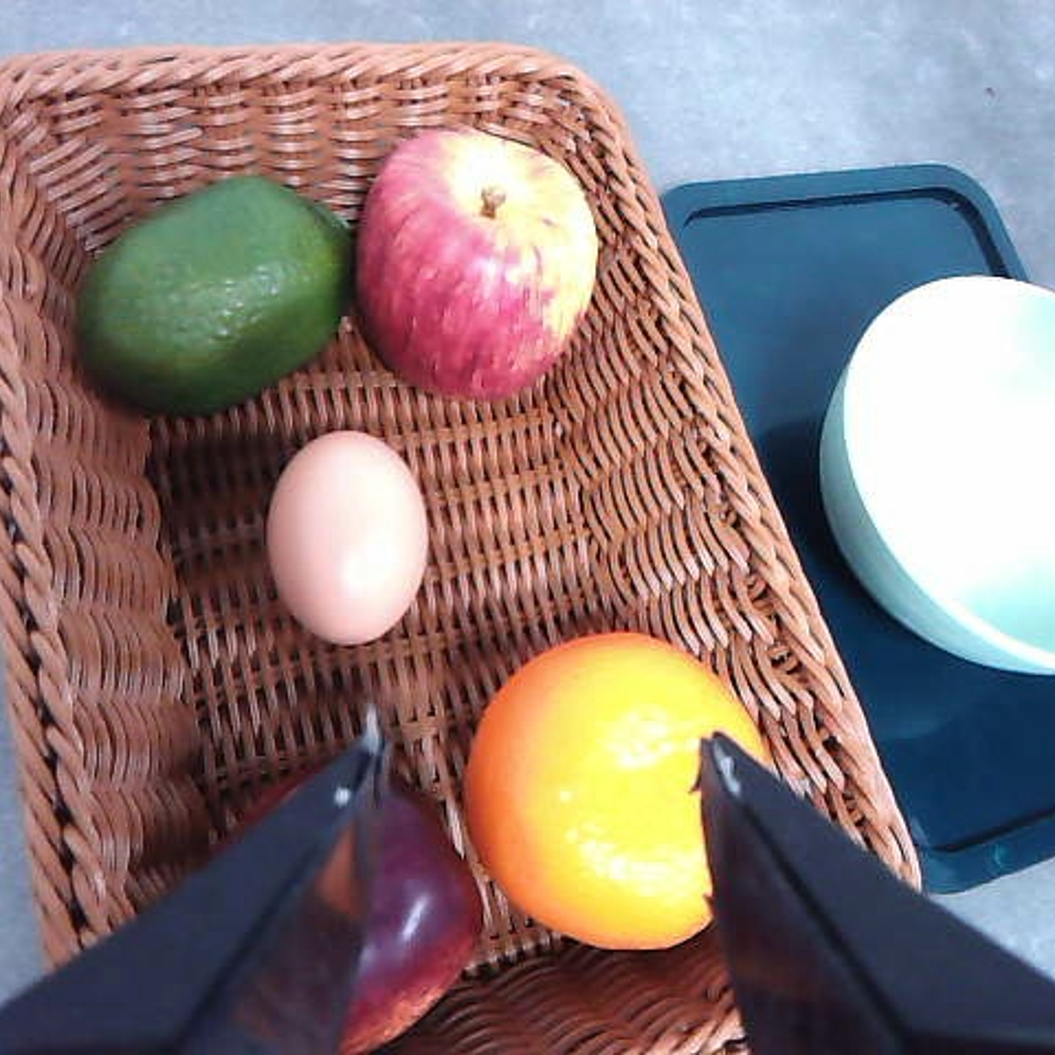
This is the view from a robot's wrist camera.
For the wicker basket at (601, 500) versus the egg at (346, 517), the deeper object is the wicker basket.
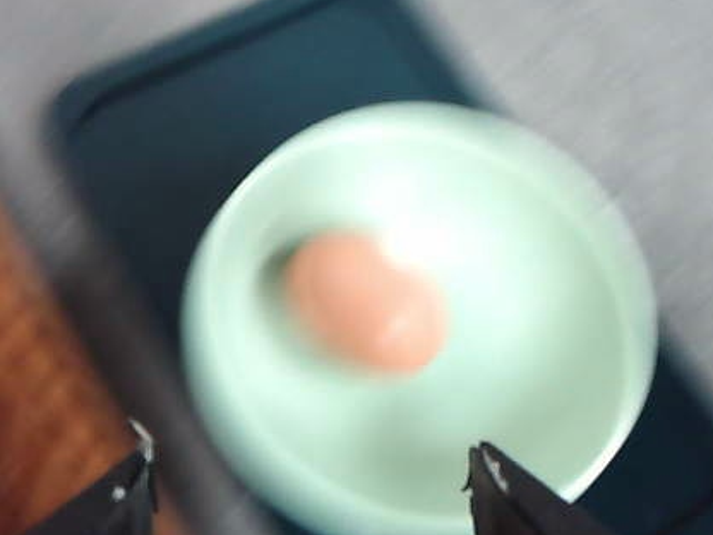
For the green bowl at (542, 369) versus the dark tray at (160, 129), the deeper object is the dark tray.
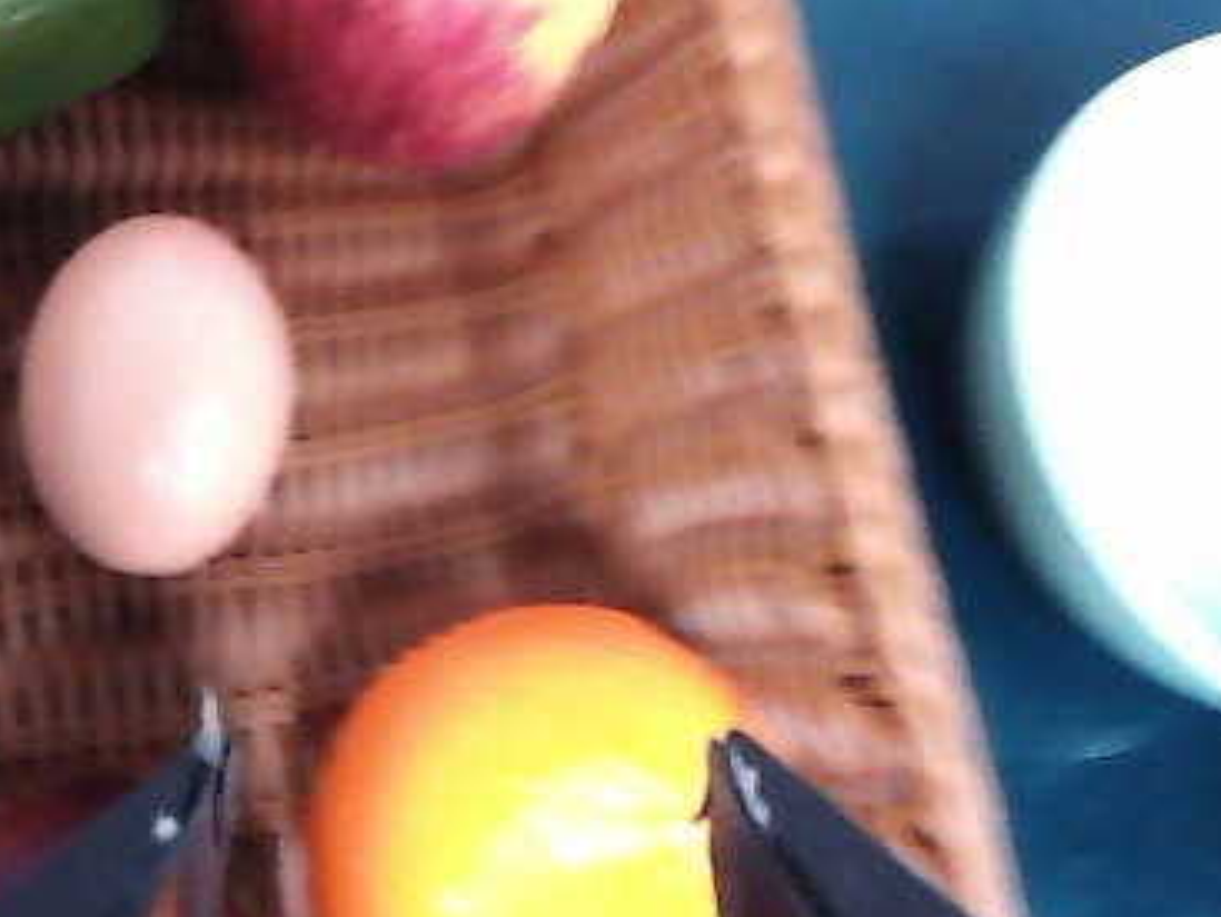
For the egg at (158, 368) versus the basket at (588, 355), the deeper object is the basket.
